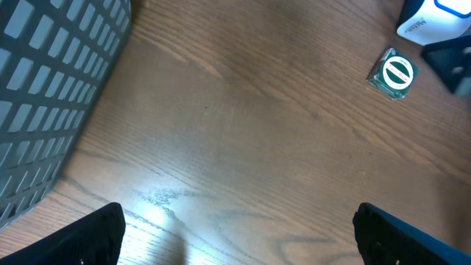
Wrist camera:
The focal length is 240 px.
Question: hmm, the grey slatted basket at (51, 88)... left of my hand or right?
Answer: left

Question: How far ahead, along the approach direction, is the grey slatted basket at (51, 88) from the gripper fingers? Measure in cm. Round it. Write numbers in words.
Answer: fifteen centimetres

